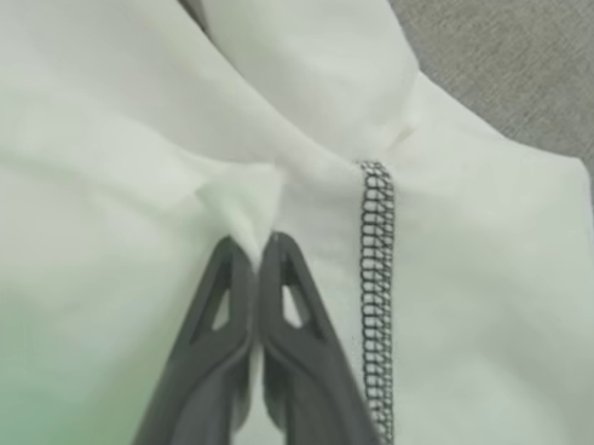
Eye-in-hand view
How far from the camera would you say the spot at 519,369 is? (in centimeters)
Its depth is about 16.4 cm.
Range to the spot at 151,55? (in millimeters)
Depth: 147 mm.
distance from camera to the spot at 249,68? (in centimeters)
15.1 cm.
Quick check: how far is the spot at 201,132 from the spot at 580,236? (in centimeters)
Approximately 11.3 cm.
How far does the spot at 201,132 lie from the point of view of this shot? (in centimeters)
Roughly 14.7 cm.
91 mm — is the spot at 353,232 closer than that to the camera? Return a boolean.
false
